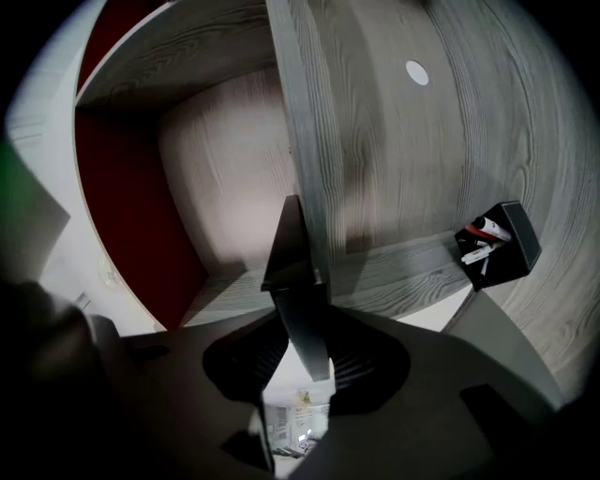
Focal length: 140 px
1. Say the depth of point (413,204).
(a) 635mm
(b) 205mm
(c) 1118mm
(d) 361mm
b
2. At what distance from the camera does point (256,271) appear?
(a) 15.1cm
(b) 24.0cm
b
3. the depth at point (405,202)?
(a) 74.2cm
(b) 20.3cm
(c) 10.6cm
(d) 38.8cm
b
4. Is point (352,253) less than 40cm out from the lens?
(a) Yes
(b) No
a
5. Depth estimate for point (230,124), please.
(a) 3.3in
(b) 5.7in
b
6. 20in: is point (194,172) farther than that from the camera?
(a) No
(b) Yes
a
